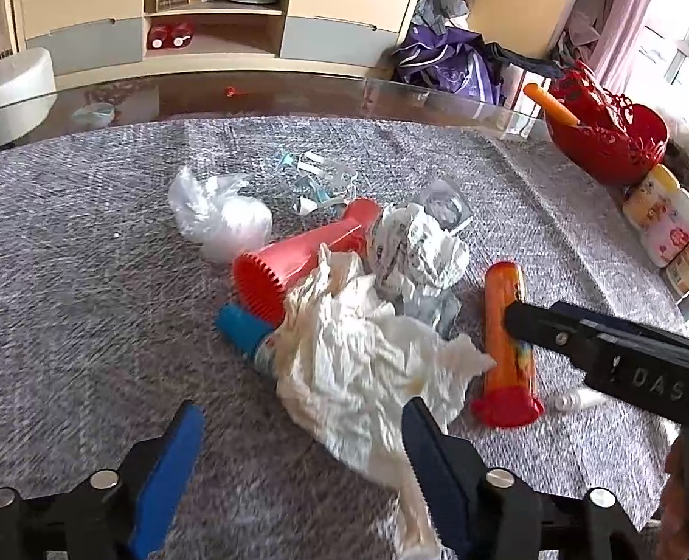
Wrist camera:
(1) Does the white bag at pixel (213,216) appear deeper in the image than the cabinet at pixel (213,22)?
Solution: No
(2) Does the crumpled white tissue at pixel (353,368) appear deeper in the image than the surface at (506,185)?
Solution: No
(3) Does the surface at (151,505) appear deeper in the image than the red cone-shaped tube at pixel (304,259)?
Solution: No
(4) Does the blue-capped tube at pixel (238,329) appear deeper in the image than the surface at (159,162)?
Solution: No
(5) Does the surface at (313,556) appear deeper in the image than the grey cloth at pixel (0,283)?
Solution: No
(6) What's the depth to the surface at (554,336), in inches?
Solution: Approximately 5.7 in.
